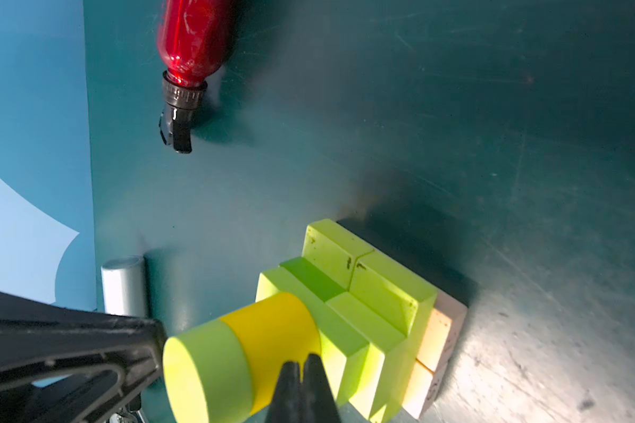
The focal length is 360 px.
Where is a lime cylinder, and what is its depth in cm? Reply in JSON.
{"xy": [223, 362], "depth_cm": 10.6}
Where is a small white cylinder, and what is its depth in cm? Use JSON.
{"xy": [124, 273], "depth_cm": 41.1}
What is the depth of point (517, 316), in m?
0.13
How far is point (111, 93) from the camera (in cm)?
48.1
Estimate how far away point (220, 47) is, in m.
0.24
